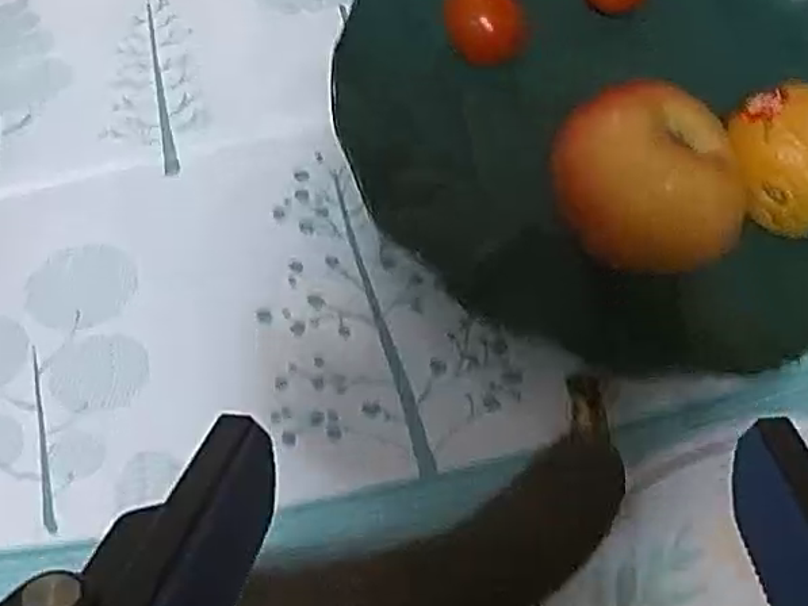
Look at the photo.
Which direction, left or right in the image, do you nudge the yellow citrus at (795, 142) to move it nearer the red tomato at (486, 26)? Answer in JSON. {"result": "left"}
When carrying the apple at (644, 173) past obstacles, does the arm need less clearance than with the green plate at (448, 142)? Answer in JSON. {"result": "yes"}
In a mirror-image copy of the picture, is the red tomato at (486, 26) farther left than the apple? Answer in JSON. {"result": "no"}
Which way would a fan aimed from the yellow citrus at the apple push the air, left or right as seen by the camera? Answer in JSON. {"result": "left"}
When a scanner sweeps this picture from top to bottom, does it reach the yellow citrus earlier than the red tomato at (486, 26)? Answer in JSON. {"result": "no"}
Would the apple slide through a gap that the green plate at (448, 142) only barely fits through? Answer in JSON. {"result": "yes"}
